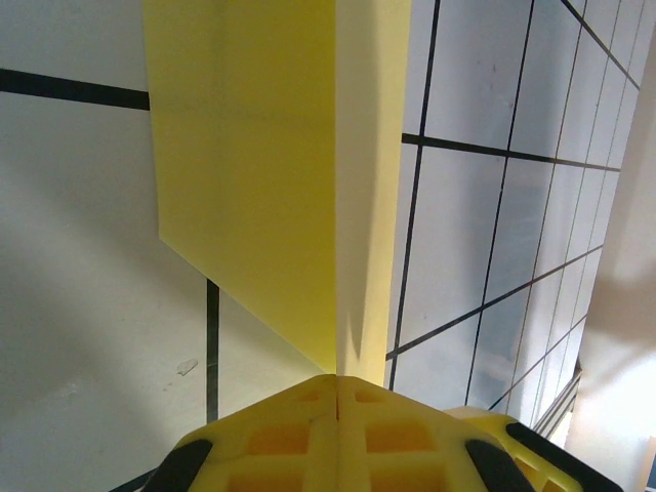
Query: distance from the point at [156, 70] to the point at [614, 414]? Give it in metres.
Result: Roughly 0.772 m.
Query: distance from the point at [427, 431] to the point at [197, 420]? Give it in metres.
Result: Roughly 0.080 m.
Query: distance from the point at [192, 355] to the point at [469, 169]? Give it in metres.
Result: Roughly 0.168 m.
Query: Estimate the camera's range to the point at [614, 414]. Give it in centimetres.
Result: 61.7 cm.
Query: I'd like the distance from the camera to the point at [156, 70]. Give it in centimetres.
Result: 9.1 cm.
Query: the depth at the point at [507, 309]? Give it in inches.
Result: That's 12.1 in.
